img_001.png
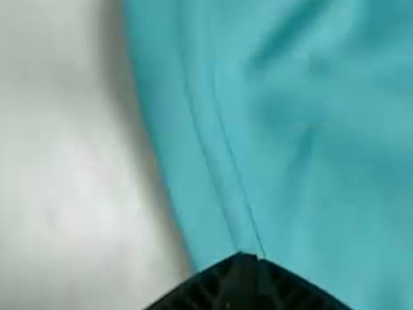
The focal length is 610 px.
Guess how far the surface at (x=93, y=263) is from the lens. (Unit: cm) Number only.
20.4

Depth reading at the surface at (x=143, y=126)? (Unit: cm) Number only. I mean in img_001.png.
18.6

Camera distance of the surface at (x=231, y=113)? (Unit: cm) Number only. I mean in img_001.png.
19.0

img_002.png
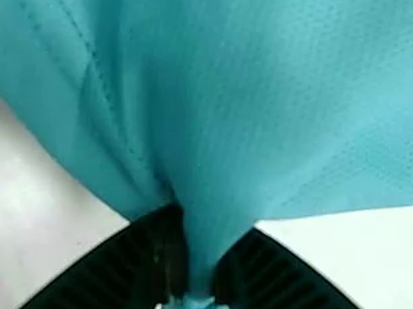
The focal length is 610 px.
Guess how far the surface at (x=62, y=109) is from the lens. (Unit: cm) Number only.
13.1

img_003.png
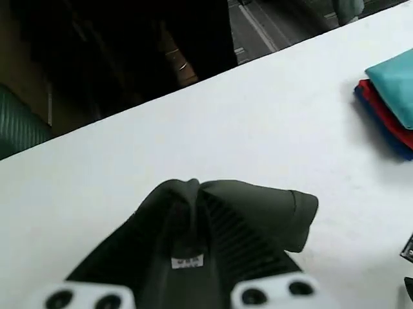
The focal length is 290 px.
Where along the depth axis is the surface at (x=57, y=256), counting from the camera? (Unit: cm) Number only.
38.6

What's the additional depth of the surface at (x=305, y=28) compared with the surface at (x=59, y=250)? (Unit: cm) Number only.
110.1

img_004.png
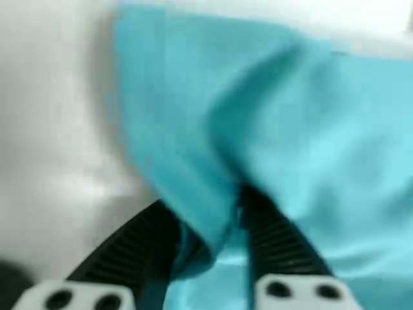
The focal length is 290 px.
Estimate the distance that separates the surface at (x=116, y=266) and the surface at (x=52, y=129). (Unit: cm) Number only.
5.6

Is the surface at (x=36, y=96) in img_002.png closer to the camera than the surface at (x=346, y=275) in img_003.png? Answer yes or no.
Yes.

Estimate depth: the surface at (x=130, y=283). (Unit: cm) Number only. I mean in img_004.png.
8.0

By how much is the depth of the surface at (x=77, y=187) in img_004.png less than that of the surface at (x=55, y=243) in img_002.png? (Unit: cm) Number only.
3.3

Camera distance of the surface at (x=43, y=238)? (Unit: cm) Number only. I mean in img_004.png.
14.1

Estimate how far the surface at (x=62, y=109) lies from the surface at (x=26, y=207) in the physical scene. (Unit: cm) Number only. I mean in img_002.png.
3.4

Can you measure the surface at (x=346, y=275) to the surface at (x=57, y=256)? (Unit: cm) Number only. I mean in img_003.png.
35.6

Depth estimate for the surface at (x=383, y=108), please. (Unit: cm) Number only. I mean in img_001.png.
19.1

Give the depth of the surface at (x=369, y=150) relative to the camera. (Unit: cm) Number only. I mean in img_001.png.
19.7

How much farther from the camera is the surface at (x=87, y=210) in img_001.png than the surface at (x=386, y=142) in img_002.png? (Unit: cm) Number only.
5.8

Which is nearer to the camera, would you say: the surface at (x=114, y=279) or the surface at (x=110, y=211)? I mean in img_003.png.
surface at (x=114, y=279)

